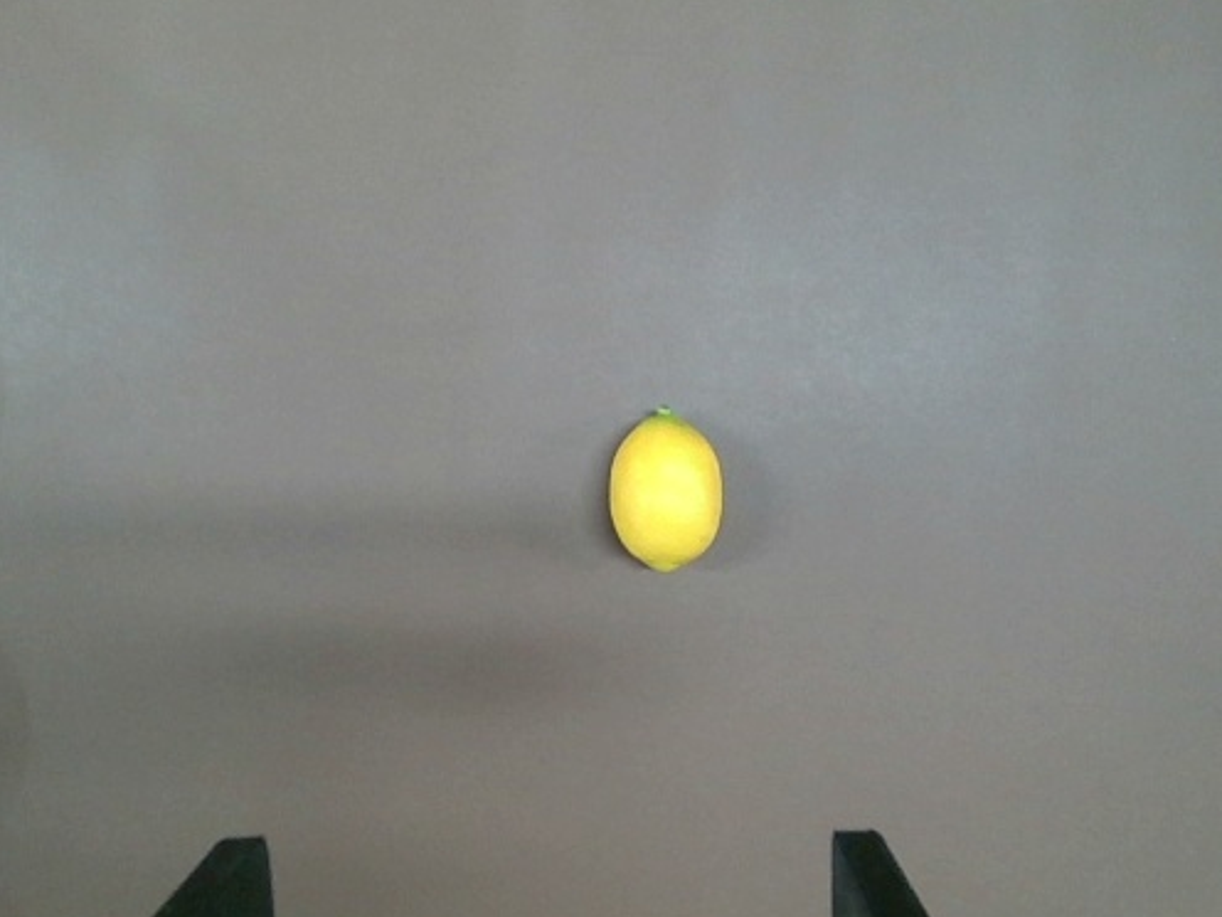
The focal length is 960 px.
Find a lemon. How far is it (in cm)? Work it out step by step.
Position in the image: (663, 469)
Edge pixels: (665, 407), (665, 570)
Size in the image = 570 − 407 = 163 px
Physical size ≈ 9.2 cm
Distance = focal length × physical size ÷ size in the image = 960 × 9.2 ÷ 163 = 54.2 cm
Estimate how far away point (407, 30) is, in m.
0.556
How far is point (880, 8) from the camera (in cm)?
54.3
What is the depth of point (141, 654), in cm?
60.0
